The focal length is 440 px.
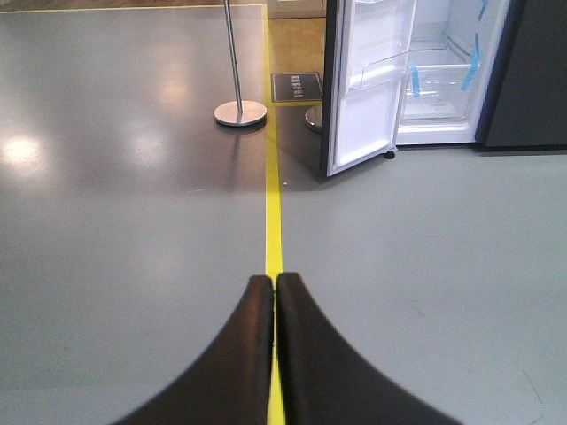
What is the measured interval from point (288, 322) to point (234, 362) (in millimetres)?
17

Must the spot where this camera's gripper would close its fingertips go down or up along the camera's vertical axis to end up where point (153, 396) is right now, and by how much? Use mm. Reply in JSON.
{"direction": "down", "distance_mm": 442}

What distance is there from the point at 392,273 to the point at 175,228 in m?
0.745

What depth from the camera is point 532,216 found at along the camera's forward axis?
152.3 centimetres

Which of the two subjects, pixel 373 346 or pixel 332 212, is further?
pixel 332 212

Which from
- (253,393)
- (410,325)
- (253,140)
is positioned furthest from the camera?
(253,140)

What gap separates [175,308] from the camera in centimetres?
124.9

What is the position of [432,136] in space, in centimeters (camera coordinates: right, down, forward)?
(69.7, -25.1, 191.4)

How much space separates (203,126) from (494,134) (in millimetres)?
1329

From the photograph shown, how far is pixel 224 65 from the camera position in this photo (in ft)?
9.729

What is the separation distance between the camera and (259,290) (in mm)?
104

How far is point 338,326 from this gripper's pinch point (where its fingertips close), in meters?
1.118

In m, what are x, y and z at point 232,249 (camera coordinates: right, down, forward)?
(-0.133, 0.182, 1.444)

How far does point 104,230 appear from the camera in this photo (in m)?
1.553

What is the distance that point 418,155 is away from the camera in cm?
189.0

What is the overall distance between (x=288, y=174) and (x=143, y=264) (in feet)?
2.269

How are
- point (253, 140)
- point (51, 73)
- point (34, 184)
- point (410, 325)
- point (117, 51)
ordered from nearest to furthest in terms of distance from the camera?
point (410, 325) → point (34, 184) → point (253, 140) → point (51, 73) → point (117, 51)

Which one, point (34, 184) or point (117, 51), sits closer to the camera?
point (34, 184)

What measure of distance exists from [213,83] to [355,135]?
51.68 inches

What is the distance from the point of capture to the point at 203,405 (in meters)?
0.062

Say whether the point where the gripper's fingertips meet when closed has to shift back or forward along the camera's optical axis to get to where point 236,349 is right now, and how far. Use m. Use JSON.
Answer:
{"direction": "back", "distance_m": 0.039}

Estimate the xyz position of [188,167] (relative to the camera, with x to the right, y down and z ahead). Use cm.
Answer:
(-36.3, -11.4, 188.0)

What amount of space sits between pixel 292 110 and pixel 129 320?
57.40 inches

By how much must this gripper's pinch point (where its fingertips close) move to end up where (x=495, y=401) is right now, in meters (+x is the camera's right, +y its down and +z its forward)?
(0.504, 0.439, 0.876)

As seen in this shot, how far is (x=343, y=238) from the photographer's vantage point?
1466 millimetres

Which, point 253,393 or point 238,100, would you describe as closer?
point 253,393

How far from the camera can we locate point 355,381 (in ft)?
0.227
